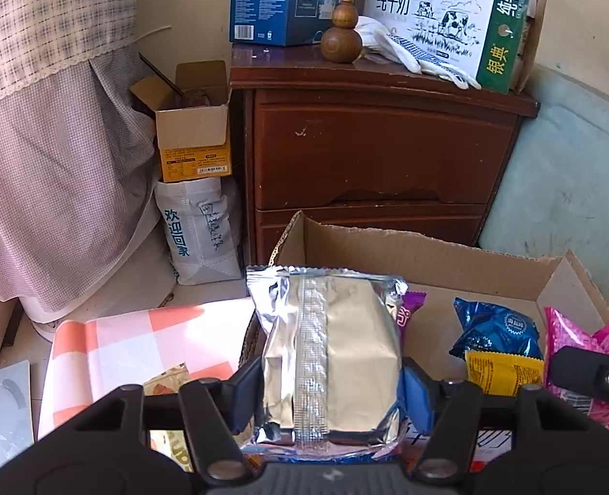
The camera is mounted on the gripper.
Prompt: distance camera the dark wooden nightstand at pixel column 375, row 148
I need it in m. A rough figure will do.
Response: 0.50 m

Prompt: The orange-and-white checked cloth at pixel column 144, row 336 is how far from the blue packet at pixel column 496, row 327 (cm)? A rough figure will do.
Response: 29 cm

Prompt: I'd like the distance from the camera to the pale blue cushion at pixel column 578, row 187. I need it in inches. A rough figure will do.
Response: 16 in

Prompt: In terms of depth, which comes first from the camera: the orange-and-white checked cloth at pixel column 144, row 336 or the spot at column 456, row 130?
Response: the orange-and-white checked cloth at pixel column 144, row 336

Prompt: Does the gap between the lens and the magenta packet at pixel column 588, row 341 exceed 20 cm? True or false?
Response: false

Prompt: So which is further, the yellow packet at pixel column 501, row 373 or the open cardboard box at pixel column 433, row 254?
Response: the open cardboard box

